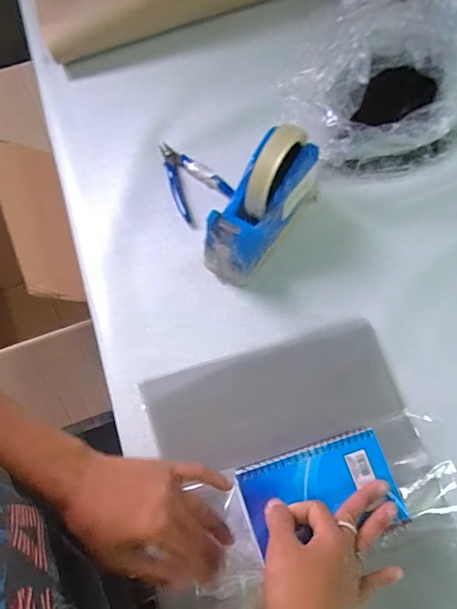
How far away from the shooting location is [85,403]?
0.659 meters

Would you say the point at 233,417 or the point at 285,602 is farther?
the point at 233,417

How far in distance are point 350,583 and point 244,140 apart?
50.7 centimetres

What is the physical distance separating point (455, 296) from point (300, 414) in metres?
0.235

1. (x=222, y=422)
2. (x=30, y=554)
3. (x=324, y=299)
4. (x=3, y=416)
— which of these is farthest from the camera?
(x=324, y=299)

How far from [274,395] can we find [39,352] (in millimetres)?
358

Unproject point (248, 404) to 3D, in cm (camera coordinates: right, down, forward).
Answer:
(2.2, 10.6, 46.4)

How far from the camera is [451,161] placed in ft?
1.880

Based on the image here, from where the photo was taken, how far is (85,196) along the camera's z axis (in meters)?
0.579

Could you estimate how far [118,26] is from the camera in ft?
2.170

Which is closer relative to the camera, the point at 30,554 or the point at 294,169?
the point at 30,554

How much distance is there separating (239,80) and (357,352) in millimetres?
382

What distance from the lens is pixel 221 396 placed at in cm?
46.8

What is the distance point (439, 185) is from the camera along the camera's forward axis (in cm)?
57.0

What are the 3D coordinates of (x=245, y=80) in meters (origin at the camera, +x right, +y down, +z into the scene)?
(0.022, -0.277, 0.615)

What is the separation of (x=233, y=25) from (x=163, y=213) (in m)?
0.325

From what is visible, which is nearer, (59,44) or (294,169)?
(294,169)

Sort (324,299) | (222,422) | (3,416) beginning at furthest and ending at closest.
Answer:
1. (324,299)
2. (222,422)
3. (3,416)

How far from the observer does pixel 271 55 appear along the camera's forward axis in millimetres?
620

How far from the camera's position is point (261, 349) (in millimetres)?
490

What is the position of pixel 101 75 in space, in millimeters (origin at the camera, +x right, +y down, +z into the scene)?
(-173, -305, 666)

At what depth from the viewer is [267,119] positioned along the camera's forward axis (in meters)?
0.581

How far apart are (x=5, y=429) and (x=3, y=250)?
56.4 cm
